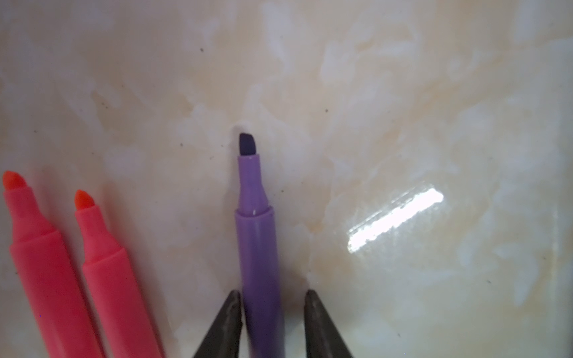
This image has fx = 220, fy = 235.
How far off is the pink pens at (45, 274) from whoever took this picture?
Answer: Its depth is about 0.086 m.
Distance between the pink pens at (45, 274) and pixel (87, 31) please
Answer: Around 0.092 m.
Less than 0.19 m between the lens and the purple pen at (257, 239)?
Answer: yes
From the camera, how far is pixel (87, 31)?
Answer: Looks like 0.078 m.
In this picture, how far from the camera is pixel (134, 63)?
Answer: Close to 0.080 m.
So how far away from us is pixel (76, 335) in this picture?
Answer: It's roughly 0.093 m from the lens.
Find the distance between pixel (414, 223) and the camera.
Answer: That's 0.092 m.
Could you work out the distance between the purple pen at (257, 239) and pixel (302, 193)?
Answer: About 0.025 m, straight-line.
